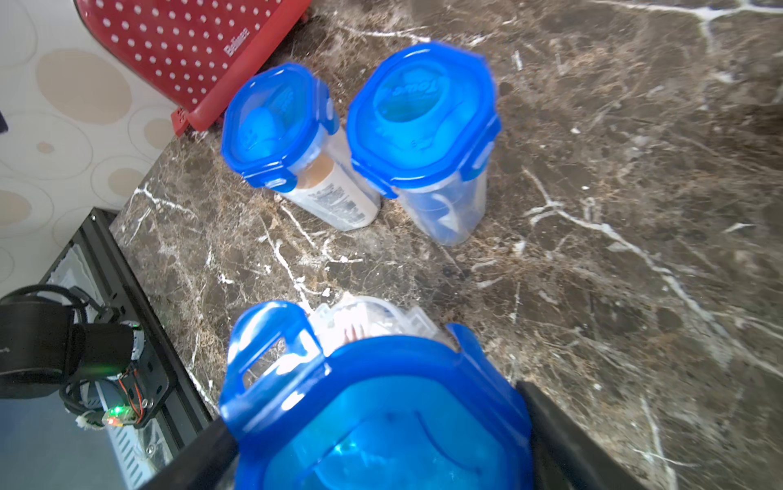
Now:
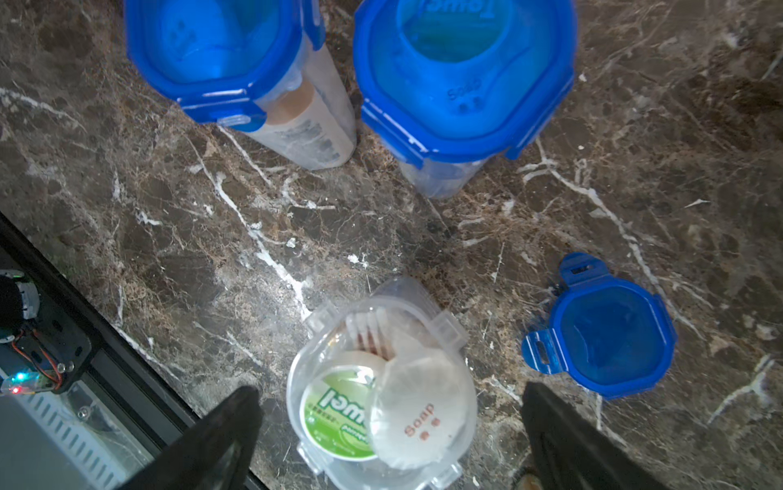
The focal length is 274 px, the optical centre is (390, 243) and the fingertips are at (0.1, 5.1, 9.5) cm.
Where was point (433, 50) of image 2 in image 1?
[398, 118]
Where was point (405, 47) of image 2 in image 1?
[378, 118]
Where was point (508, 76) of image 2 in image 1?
[449, 123]
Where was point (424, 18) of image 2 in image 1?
[391, 100]
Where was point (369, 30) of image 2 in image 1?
[356, 114]
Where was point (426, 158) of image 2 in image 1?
[393, 186]
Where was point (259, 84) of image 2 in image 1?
[290, 156]
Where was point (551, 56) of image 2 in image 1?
[478, 104]
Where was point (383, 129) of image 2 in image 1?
[365, 172]
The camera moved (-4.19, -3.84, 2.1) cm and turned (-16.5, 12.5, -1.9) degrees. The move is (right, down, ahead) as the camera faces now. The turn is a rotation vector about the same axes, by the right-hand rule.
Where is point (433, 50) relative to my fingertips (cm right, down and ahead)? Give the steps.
In image 1: (398, 118)
Lens distortion: small
Without the rotation = (398, 118) rotated by (16.5, -12.5, 1.9) degrees = (339, 0)
Disparity in x = 339 - 433 = -94 px
Pixels from centre = 339 - 390 = -51 px
Depth = (focal length × move right - pixels from centre × move ahead) / disparity = (274 × (-4.19) - (-51) × 2.1) / (-94) = (-1148.06 - (-107.1)) / (-94) = -1040.96 / (-94) = 11.1 cm
Right of the camera ≈ 1.8 cm
Down from the camera ≈ -7.3 cm
Offset = (right, down, depth) - fingertips = (1.8, -7.3, 11.1) - (0.1, 5.1, 9.5) = (1.7, -12.4, 1.6) cm
Between the fingers? no
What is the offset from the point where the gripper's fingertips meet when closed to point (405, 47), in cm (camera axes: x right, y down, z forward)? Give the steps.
In image 1: (378, 118)
Lens distortion: small
Without the rotation = (378, 118) rotated by (16.5, -12.5, 1.9) degrees = (314, -5)
Disparity in x = 314 - 405 = -91 px
Pixels from centre = 314 - 390 = -76 px
Depth = (focal length × move right - pixels from centre × move ahead) / disparity = (274 × (-4.19) - (-76) × 2.1) / (-91) = (-1148.06 - (-159.6)) / (-91) = -988.46 / (-91) = 10.9 cm
Right of the camera ≈ 0.6 cm
Down from the camera ≈ -7.3 cm
Offset = (right, down, depth) - fingertips = (0.6, -7.3, 10.9) - (0.1, 5.1, 9.5) = (0.5, -12.4, 1.4) cm
Between the fingers? no
